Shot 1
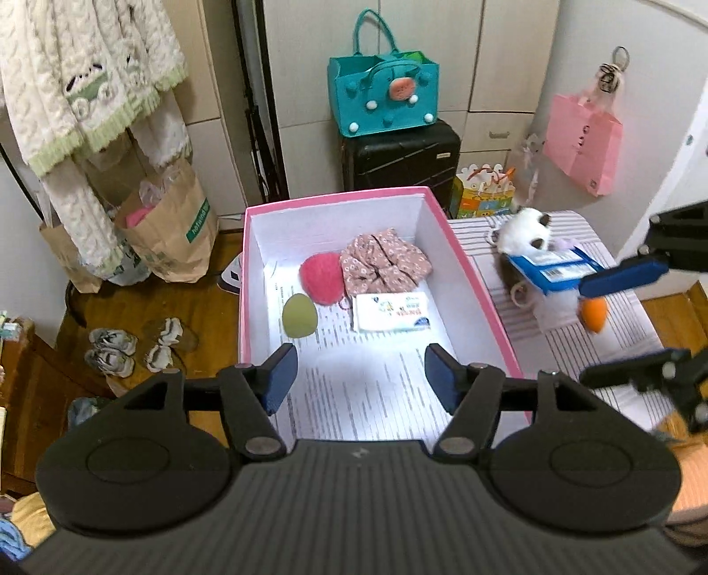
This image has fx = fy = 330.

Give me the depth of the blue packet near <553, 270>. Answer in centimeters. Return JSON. {"result_cm": 35.0}
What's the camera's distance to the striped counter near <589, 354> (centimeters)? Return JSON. {"result_cm": 34.2}
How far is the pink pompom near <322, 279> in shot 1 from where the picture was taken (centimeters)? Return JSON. {"result_cm": 36.6}
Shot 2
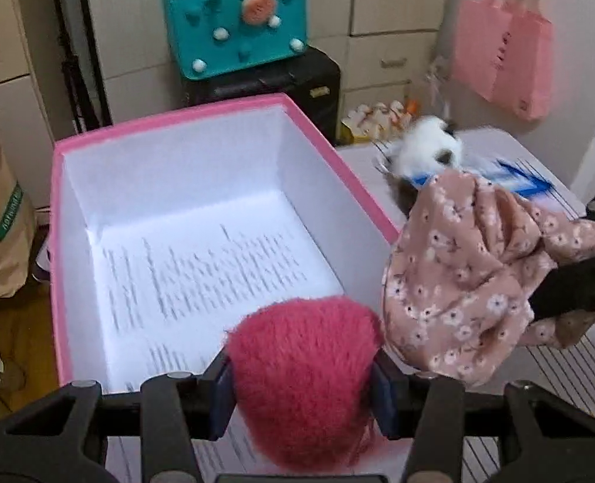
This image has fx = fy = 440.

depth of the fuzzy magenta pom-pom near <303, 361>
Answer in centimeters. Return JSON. {"result_cm": 12.6}
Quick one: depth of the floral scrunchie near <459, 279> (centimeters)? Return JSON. {"result_cm": 13.0}
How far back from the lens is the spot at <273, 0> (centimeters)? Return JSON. {"result_cm": 79.7}
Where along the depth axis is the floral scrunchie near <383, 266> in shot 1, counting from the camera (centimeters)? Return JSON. {"result_cm": 38.2}
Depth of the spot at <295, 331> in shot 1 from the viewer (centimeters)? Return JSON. {"result_cm": 34.5}
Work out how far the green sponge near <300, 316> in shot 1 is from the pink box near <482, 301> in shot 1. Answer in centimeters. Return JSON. {"result_cm": 18.5}
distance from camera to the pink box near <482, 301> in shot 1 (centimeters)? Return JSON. {"result_cm": 27.4}
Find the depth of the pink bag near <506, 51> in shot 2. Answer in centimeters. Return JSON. {"result_cm": 95.4}
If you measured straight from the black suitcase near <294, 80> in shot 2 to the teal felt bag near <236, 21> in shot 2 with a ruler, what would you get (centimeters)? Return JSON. {"result_cm": 18.9}
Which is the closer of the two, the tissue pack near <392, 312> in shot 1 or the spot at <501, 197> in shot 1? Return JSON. {"result": "tissue pack near <392, 312> in shot 1"}
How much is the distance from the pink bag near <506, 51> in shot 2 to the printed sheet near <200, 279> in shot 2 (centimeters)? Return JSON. {"result_cm": 99.9}
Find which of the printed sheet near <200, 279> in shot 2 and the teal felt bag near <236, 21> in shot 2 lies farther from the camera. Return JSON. {"result": "teal felt bag"}
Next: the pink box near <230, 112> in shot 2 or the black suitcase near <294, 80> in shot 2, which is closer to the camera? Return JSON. {"result": "pink box"}
